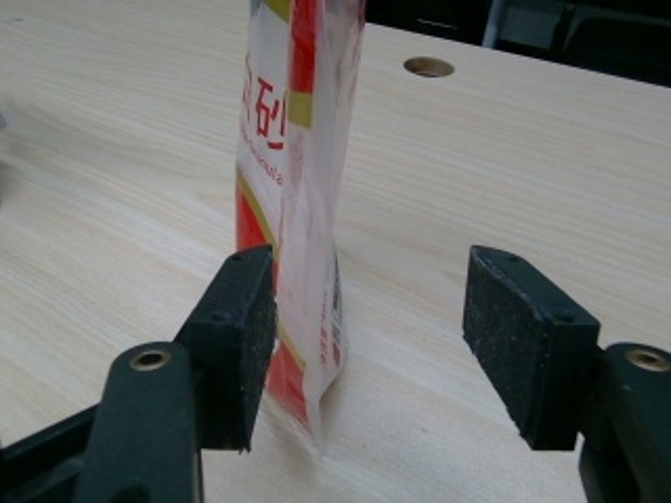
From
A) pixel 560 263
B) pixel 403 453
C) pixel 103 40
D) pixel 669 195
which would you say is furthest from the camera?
pixel 103 40

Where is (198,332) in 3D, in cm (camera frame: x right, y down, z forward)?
(-2.1, 1.2, 7.0)

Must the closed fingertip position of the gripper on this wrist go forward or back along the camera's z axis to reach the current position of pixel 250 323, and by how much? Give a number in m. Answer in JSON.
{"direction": "back", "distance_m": 0.037}

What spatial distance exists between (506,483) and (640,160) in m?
0.276

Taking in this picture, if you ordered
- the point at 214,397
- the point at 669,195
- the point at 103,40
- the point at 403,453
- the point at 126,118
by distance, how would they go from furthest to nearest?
the point at 103,40
the point at 126,118
the point at 669,195
the point at 403,453
the point at 214,397

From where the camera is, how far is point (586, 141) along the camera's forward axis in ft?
1.150

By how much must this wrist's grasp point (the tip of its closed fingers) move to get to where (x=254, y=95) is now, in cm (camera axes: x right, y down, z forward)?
(-3.4, -5.7, 3.5)

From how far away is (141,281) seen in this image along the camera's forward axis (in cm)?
23.3

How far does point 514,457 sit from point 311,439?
7.9 cm

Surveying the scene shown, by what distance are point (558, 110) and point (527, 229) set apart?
0.171m

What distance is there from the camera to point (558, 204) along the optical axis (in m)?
0.292

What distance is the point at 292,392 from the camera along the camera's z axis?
149 millimetres

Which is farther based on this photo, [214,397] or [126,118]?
[126,118]

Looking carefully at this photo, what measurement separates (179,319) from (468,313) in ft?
0.508

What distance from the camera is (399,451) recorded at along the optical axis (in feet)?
0.576

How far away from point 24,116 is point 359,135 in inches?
10.29

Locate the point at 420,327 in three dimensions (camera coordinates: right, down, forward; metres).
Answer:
(0.040, 0.037, 0.218)

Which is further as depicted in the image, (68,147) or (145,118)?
(145,118)

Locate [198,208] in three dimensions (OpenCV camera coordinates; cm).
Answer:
(-8.3, -2.6, 27.6)

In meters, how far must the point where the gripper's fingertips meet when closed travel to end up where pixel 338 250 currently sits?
0.143

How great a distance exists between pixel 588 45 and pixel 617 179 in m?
0.937

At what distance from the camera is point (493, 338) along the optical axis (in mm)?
89

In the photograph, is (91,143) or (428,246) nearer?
(428,246)

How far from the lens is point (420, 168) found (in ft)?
1.033

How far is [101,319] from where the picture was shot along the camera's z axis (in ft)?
0.706

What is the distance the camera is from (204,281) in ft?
0.769

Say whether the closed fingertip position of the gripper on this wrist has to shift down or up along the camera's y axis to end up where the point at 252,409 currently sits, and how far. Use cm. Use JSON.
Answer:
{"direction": "down", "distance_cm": 2.1}
